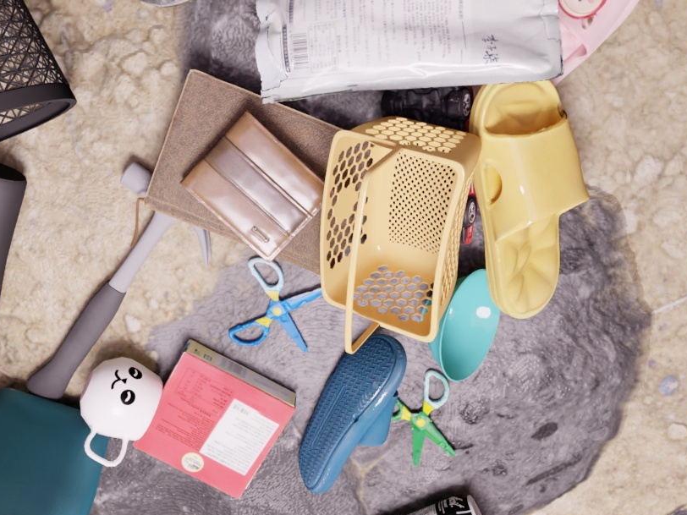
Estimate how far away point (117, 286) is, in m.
0.851
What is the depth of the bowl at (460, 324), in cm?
82.4
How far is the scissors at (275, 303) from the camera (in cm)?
86.4
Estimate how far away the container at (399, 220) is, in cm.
70.3
